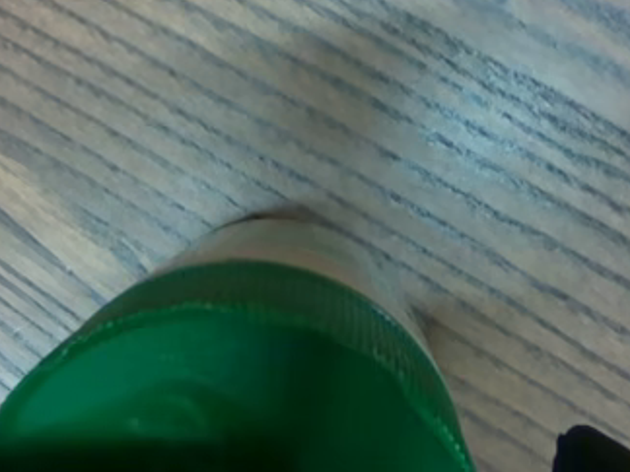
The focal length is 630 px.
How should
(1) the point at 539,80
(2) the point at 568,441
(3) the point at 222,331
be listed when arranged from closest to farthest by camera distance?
(3) the point at 222,331 < (2) the point at 568,441 < (1) the point at 539,80

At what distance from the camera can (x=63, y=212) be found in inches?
6.16

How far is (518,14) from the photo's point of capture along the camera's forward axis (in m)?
0.147

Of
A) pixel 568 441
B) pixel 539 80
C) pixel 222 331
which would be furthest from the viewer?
pixel 539 80

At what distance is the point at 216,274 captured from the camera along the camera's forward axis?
84 mm

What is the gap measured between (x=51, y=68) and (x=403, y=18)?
0.086 meters

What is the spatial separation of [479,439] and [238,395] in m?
0.109

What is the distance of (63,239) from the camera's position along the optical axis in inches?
6.19

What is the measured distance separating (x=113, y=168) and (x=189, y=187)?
0.77 inches

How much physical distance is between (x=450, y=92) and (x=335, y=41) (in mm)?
30

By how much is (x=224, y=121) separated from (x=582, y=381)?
0.357ft

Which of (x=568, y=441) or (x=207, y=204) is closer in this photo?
(x=568, y=441)

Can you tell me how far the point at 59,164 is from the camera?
15.5 cm

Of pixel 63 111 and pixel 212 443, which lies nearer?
pixel 212 443

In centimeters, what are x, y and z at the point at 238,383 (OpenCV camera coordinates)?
(-0.8, 1.6, 7.0)

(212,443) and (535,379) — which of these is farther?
(535,379)

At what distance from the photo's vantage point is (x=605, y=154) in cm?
15.0

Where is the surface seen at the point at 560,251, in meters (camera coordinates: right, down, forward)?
(0.059, 0.004, 0.154)

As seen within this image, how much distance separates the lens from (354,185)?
0.153 metres

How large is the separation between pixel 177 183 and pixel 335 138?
0.040 metres

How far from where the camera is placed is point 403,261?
0.509 ft

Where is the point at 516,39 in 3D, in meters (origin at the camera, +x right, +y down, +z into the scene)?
(0.047, -0.046, 0.148)

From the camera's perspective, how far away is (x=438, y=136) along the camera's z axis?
0.151 metres
